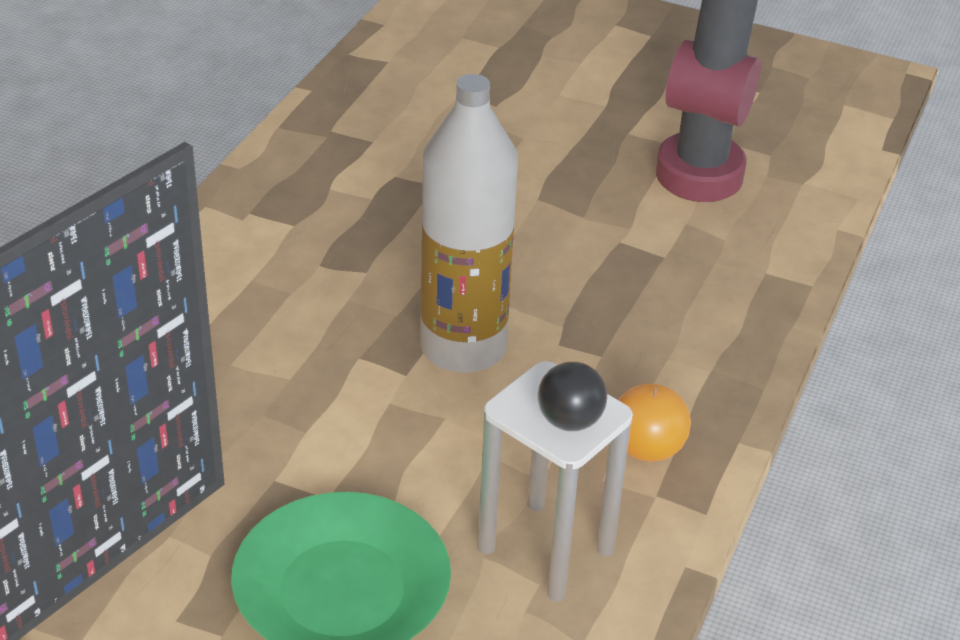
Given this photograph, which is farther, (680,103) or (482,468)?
(680,103)

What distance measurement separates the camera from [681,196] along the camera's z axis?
1890mm

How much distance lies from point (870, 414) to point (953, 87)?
985 millimetres

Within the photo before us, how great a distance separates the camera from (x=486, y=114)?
1.502m

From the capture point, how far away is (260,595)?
1.423 metres

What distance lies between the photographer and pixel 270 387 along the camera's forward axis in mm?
1636

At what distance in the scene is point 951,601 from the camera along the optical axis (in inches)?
89.58

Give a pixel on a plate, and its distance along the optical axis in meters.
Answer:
(341,570), 1.458 meters

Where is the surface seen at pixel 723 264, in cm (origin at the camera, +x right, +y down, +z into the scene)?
(26.4, -6.0, 180.7)

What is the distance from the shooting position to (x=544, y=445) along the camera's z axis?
1347mm

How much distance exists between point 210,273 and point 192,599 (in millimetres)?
442

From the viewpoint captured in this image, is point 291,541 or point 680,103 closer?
point 291,541

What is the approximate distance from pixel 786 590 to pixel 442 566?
0.964m

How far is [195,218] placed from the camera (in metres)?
1.196

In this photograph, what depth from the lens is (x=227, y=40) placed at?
10.822 feet

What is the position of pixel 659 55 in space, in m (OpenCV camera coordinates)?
(0.229, -0.337, 2.126)

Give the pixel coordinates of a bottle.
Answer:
(467,233)

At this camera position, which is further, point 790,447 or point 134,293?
point 790,447

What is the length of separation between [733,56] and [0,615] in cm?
98.6
